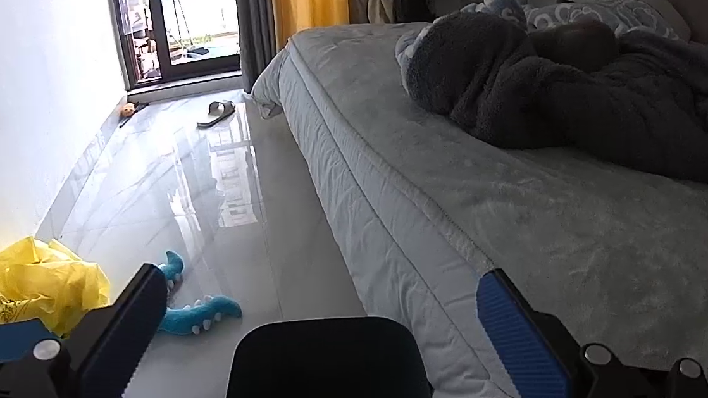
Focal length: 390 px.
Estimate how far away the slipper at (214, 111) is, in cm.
197.0
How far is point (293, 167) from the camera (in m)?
1.368
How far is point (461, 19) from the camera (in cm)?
53.3
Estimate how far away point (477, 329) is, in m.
0.294
